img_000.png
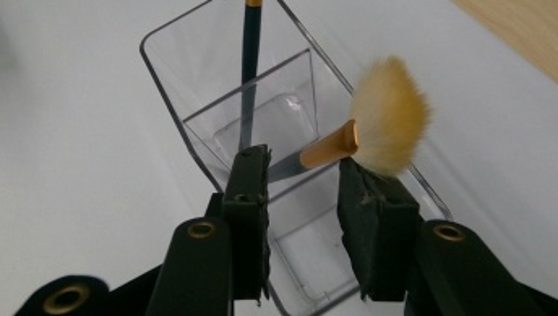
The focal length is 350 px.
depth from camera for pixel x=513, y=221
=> 0.203 meters
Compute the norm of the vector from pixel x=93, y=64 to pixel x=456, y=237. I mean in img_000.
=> 0.299 meters
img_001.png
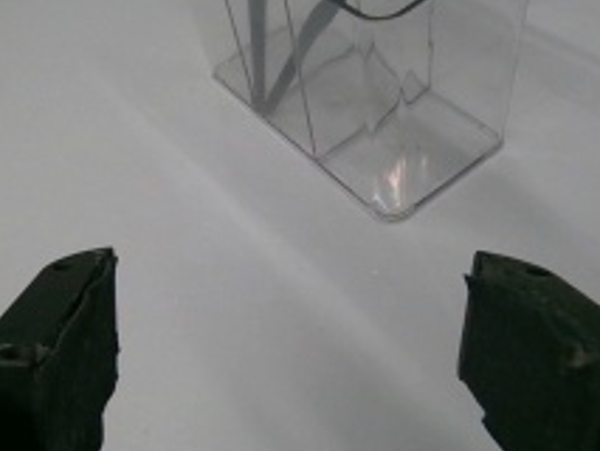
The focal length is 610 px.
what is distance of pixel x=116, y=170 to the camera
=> 0.266 meters
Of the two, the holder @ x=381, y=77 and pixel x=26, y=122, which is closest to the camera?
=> The holder @ x=381, y=77
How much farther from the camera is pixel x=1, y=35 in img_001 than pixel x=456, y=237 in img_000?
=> 0.282 meters
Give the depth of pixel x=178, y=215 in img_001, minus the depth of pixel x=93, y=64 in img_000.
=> -0.037 meters
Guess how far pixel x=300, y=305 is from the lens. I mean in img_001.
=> 0.213 meters
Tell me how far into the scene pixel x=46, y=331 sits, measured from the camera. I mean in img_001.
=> 0.070 meters
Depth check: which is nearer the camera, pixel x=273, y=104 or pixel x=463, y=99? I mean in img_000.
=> Pixel x=273, y=104
